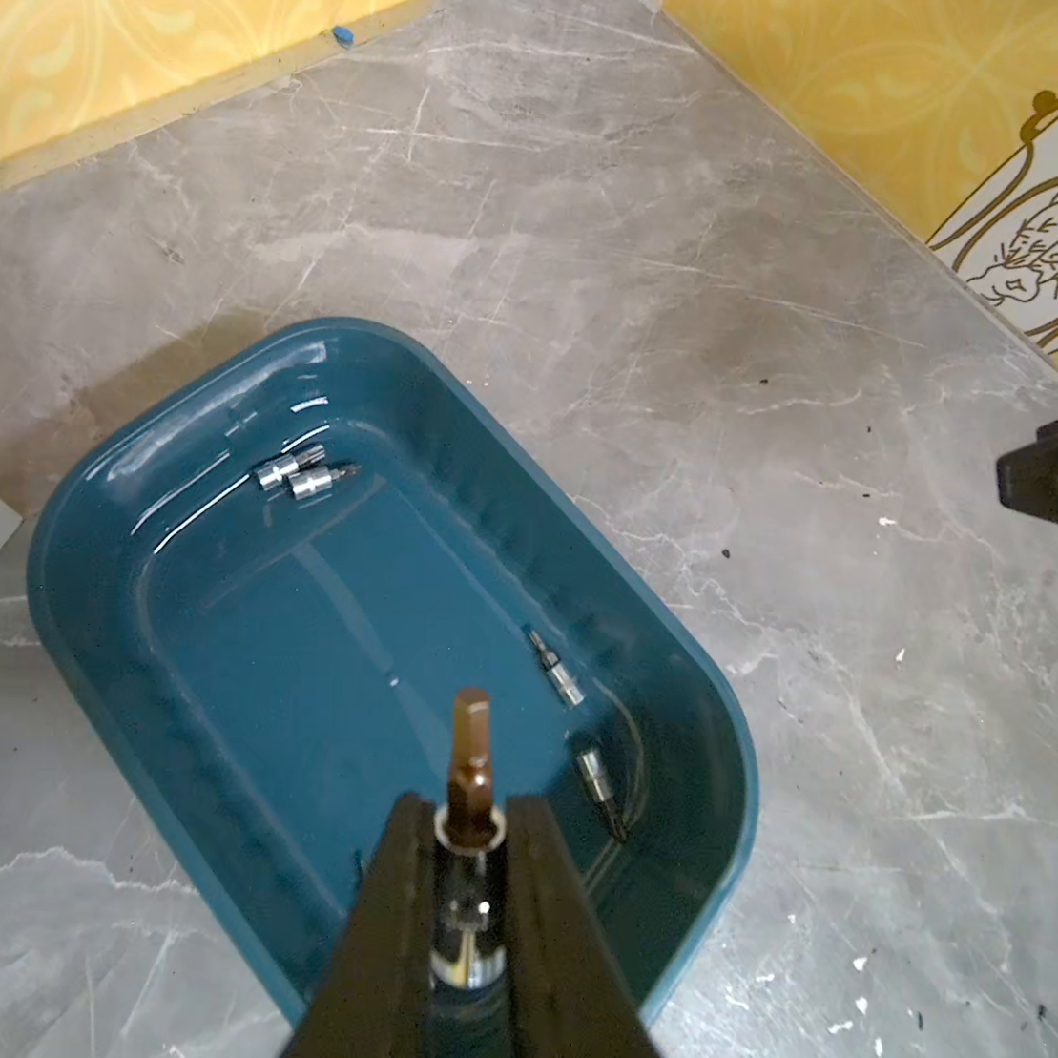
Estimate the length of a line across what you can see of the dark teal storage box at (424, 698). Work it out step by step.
Physical size ≈ 16.8 cm
Edge pixels: (182, 865), (625, 561)
Size in pixels = √((625 - 182)² + (865 - 561)²) = 537 px
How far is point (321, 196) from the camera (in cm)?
36.8
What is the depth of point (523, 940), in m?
0.07
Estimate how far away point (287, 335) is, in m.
0.25
